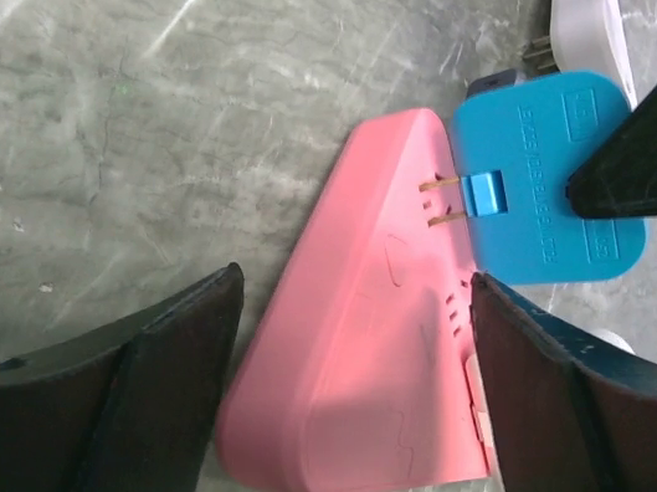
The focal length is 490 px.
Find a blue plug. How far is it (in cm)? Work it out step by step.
Location: (542, 189)
Endpoints: (535, 79), (563, 282)
Size in the image = √((563 - 535)² + (282 - 79)²) = 205 px
Actual size ≈ 6.4 cm
Depth = focal length · actual size / size in the image = 490 · 6.4 / 205 = 15.3 cm
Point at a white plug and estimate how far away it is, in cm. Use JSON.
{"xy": [588, 14], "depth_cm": 27.3}
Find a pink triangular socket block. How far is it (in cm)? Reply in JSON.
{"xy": [363, 394], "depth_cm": 12.7}
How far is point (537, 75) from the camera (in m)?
0.316
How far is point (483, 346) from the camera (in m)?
0.124
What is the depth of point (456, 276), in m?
0.175
